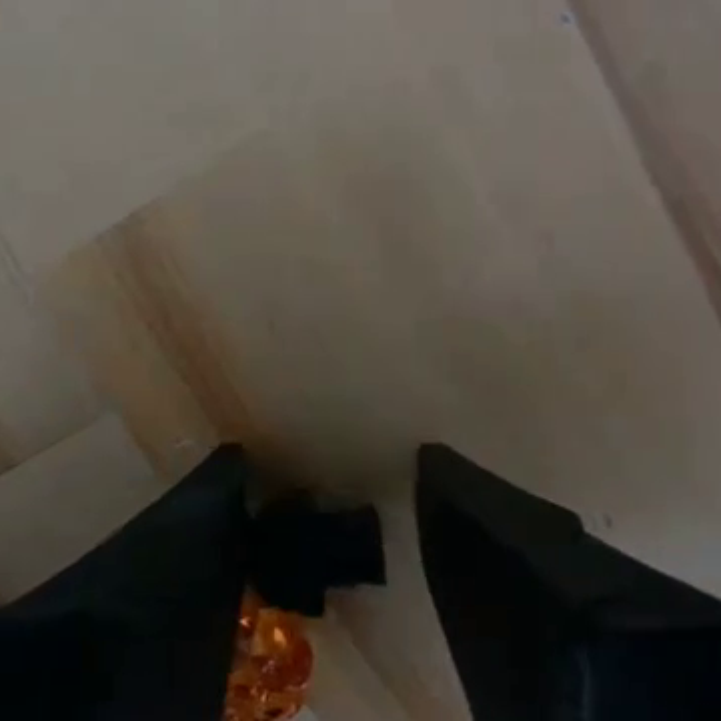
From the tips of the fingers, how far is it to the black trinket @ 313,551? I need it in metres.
Distance from the claw tips to the black trinket @ 313,551 is estimated at 0.016 metres.
